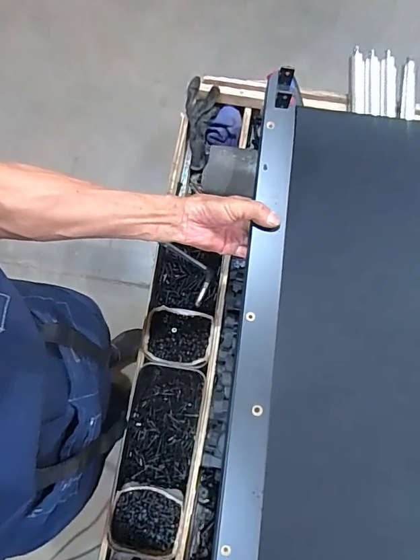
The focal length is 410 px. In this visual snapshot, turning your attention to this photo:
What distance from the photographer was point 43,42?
5.346 ft

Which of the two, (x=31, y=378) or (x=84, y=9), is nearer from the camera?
(x=31, y=378)

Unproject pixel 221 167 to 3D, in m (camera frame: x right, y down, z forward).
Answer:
(0.016, -0.158, 0.584)

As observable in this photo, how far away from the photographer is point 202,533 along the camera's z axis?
2.634 ft

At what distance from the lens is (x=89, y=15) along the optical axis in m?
1.609

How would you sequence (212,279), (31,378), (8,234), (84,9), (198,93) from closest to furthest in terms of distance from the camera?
(31,378) < (8,234) < (212,279) < (198,93) < (84,9)

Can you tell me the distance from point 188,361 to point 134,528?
0.298 meters

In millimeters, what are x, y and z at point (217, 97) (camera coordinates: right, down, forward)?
(17, -394, 895)

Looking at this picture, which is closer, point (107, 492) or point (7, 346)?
point (7, 346)

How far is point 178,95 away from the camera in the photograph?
1524 mm

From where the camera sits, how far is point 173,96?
152.7 centimetres

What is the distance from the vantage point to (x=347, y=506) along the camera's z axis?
0.494m

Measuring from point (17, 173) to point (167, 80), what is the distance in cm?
125.6

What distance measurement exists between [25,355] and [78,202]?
175 millimetres

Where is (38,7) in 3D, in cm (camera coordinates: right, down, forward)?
(-67.2, -106.7, 161.7)

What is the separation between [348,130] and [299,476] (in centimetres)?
45.1

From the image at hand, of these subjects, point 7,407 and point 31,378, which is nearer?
point 7,407

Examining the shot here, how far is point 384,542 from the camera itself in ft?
1.533

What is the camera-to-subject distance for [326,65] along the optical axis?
1.652 metres

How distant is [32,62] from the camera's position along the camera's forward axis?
167.3cm

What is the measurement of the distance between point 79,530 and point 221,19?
6.133ft

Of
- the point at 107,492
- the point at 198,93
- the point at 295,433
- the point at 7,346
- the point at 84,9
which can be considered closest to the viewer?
the point at 7,346

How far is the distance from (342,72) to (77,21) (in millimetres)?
1066
